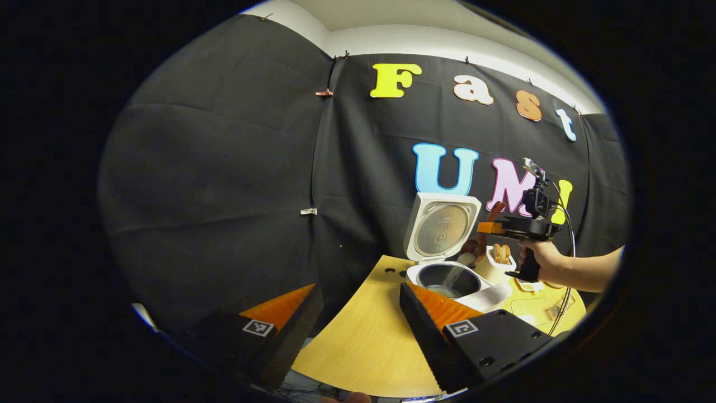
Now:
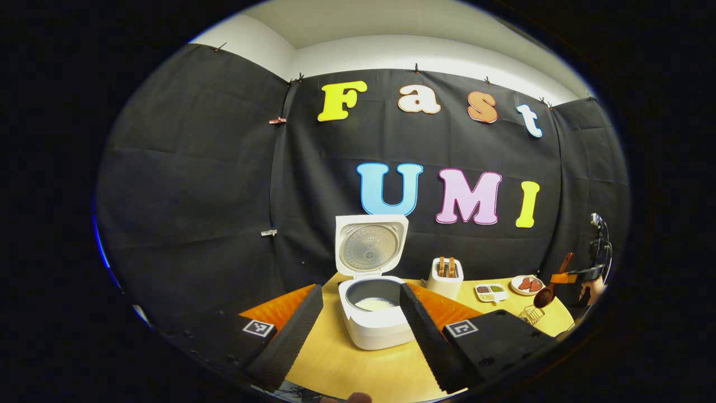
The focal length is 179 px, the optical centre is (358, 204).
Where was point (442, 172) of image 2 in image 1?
[495, 161]
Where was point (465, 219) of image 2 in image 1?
[511, 210]
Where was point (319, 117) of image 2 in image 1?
[371, 93]
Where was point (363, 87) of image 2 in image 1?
[418, 70]
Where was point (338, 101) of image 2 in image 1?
[392, 80]
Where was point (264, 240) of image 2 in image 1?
[302, 220]
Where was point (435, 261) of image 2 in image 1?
[488, 248]
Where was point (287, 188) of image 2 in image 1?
[333, 164]
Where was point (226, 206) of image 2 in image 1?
[265, 178]
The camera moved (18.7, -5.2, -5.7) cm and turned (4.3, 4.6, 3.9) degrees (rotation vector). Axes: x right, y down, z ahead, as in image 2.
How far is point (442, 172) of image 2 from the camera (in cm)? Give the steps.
In image 1: (495, 161)
Lens distortion: too large to triangulate
Depth by eye ~ 79.2 cm
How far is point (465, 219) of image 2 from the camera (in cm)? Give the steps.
In image 1: (511, 210)
Lens distortion: too large to triangulate
Depth by eye ~ 78.7 cm
